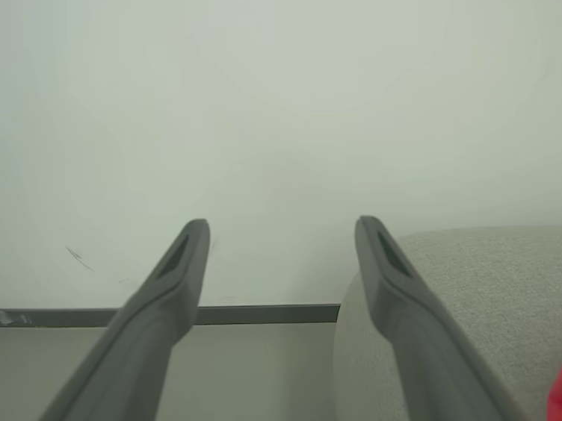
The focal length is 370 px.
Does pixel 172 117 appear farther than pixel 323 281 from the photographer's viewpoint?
No

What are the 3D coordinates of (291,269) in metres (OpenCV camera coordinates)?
(0.019, 0.108, 0.685)

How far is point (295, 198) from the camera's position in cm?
61.6

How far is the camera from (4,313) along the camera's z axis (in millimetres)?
719

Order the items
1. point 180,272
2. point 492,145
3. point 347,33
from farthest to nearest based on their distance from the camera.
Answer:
point 492,145 > point 347,33 > point 180,272

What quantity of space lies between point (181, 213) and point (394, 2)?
439 millimetres

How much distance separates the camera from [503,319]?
0.274 m

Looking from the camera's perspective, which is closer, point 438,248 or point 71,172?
point 438,248

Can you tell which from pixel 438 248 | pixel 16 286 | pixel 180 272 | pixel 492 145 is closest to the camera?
pixel 180 272

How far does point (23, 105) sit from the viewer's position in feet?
1.757

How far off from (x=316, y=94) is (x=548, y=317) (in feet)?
1.277

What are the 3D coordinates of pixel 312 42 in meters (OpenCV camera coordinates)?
(0.042, -0.228, 0.504)

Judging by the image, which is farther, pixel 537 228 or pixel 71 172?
pixel 71 172

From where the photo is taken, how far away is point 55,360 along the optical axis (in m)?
0.660

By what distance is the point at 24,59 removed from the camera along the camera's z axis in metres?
0.506

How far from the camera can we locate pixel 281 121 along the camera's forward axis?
555 millimetres

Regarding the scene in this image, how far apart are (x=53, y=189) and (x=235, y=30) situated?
0.396 m

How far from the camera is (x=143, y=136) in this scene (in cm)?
56.2

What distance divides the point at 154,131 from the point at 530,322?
0.513 metres

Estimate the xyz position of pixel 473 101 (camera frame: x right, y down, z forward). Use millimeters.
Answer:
(276, -157, 544)

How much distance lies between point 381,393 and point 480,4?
0.485m

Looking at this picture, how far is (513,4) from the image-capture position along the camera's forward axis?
483mm

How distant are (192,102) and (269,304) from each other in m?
0.405
